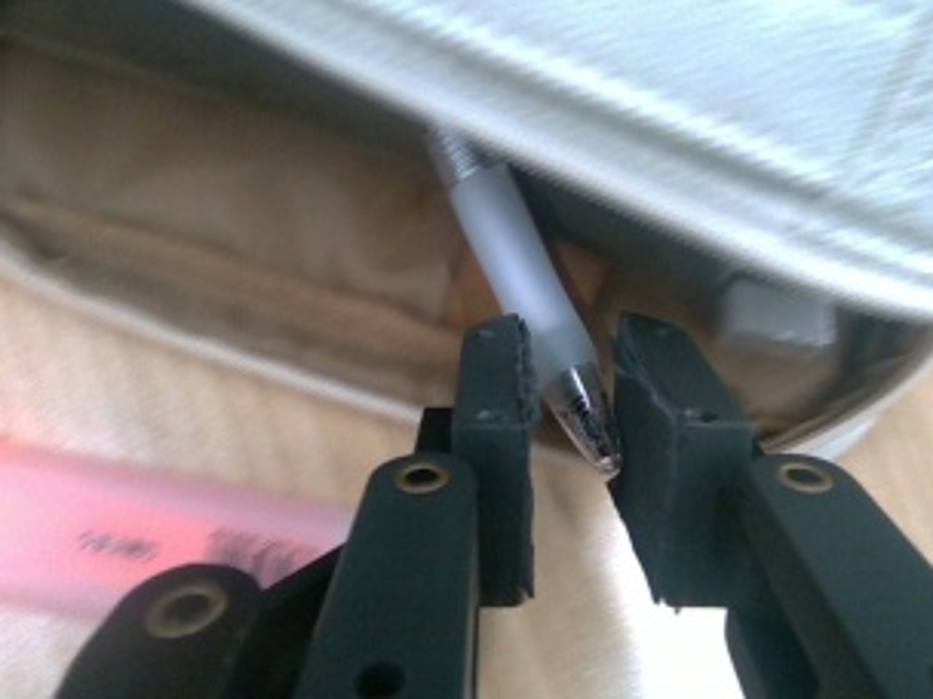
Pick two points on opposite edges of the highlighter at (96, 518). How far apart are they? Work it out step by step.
Physical size ~ 2.6 cm
Edges: (78, 615), (107, 465)
Size in pixels = sqrt((107 - 78)**2 + (615 - 465)**2) = 153 px
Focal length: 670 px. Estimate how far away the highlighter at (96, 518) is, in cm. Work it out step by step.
Distance from the camera = focal length * physical size / size in pixels = 670 * 2.6 / 153 = 11.4 cm
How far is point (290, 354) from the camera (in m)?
0.125
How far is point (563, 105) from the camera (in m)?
0.076
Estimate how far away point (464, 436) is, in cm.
6.9
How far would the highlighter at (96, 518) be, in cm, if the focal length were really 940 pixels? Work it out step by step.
Distance from the camera = focal length * physical size / size in pixels = 940 * 2.6 / 153 = 16.0 cm
